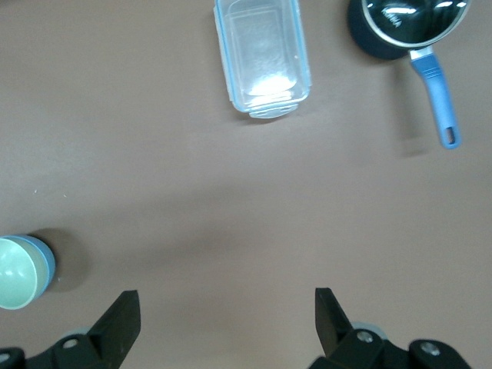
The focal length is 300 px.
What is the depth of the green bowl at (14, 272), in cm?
53.5
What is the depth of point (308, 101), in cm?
56.4
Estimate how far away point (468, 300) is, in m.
0.600
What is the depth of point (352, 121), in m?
0.566
